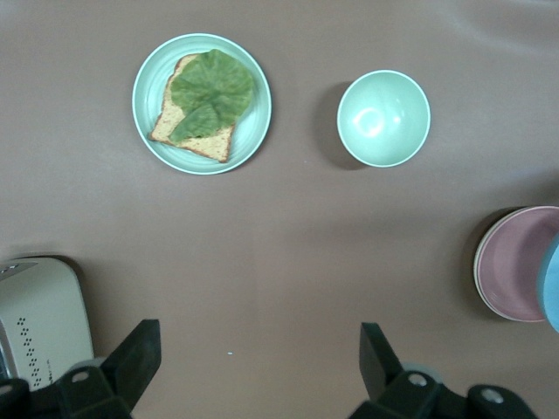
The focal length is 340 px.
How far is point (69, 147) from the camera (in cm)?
50.7
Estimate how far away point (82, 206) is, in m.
0.520
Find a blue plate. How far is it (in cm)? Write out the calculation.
Position in the image: (155, 70)
Edge pixels: (201, 33), (201, 174)
Apparent span = 174 - 33 = 141 px
Actual span ~ 20.0 cm
Distance = focal length * actual span / apparent span = 340 * 20.0 / 141 = 48.2 cm
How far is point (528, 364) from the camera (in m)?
0.608
